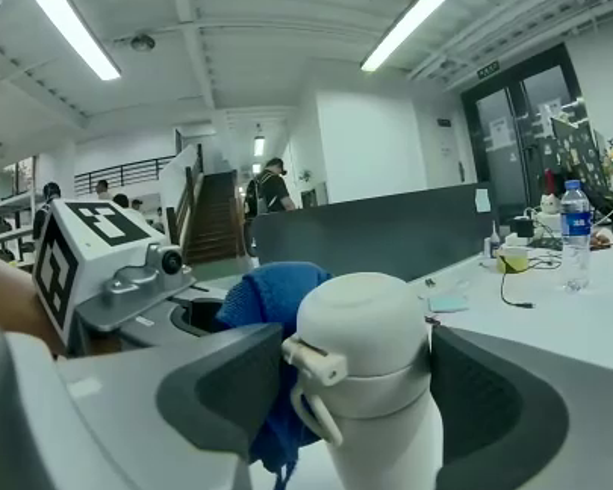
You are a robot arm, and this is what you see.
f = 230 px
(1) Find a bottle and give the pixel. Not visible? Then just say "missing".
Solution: (365, 398)
